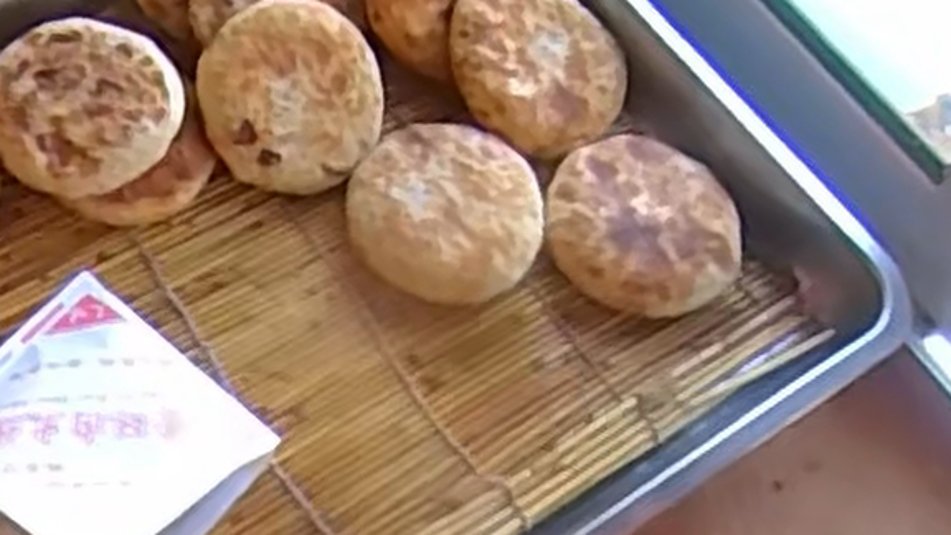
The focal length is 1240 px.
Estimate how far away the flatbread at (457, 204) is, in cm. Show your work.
Edges: (345, 214), (544, 214)
Actual size ≈ 10.0 cm
Size in pixels = 544 - 345 = 199 px
Distance = focal length · actual size / size in pixels = 1240 · 10.0 / 199 = 62.3 cm
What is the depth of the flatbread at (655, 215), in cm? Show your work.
Edges: (545, 226), (742, 226)
Actual size ≈ 10.0 cm
Size in pixels = 742 - 545 = 197 px
Distance = focal length · actual size / size in pixels = 1240 · 10.0 / 197 = 62.9 cm
